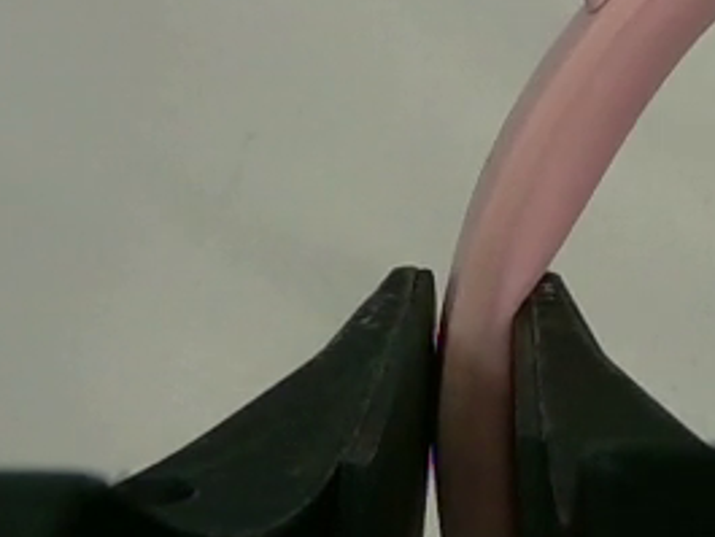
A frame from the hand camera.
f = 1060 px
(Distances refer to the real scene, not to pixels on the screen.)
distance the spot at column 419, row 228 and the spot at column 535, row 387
15.4 inches
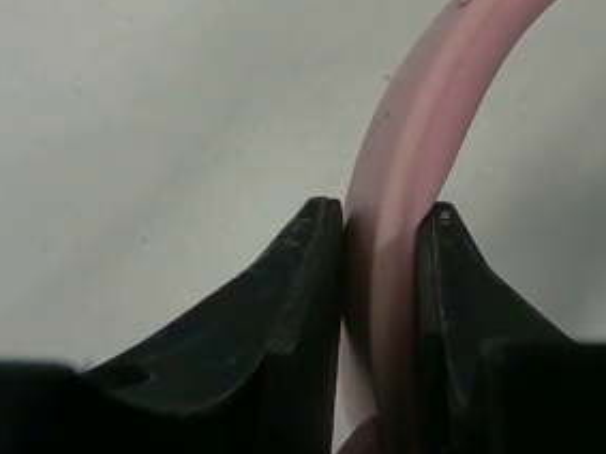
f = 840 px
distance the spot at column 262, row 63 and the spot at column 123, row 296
5.0 inches
